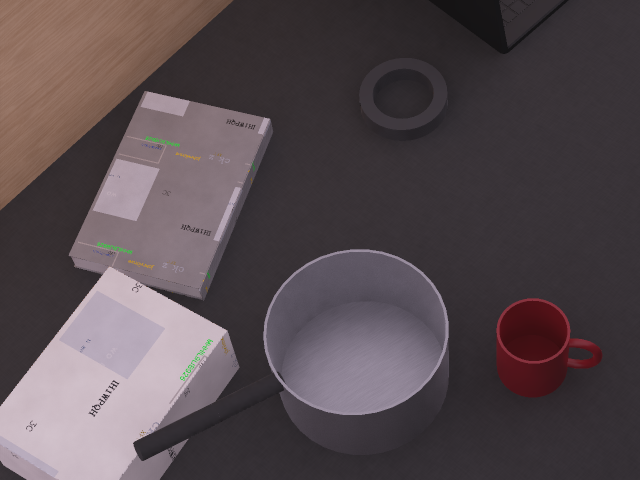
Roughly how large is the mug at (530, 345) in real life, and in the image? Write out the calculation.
Physical size: about 10.1 cm
Endpoints: (501, 316), (563, 378)
Apparent size = sqrt((563 - 501)^2 + (378 - 316)^2) = 88 px
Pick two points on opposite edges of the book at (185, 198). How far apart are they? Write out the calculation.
Physical size: about 17.5 cm
Endpoints: (109, 167), (236, 219)
Apparent size = sqrt((236 - 109)^2 + (219 - 167)^2) = 137 px
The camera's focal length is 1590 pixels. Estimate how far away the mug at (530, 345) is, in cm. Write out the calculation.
Distance from the camera = focal length * physical size / apparent size = 1590 * 10.1 / 88 = 182.5 cm
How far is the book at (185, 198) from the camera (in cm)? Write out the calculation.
Distance from the camera = focal length * physical size / apparent size = 1590 * 17.5 / 137 = 203.1 cm
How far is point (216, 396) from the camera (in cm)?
180.2
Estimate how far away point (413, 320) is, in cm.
182.9
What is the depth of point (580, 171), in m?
1.91
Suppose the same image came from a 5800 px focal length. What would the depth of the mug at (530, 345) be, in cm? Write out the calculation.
Distance from the camera = focal length * physical size / apparent size = 5800 * 10.1 / 88 = 665.7 cm
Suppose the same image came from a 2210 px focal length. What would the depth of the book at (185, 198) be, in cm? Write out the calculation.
Distance from the camera = focal length * physical size / apparent size = 2210 * 17.5 / 137 = 282.3 cm
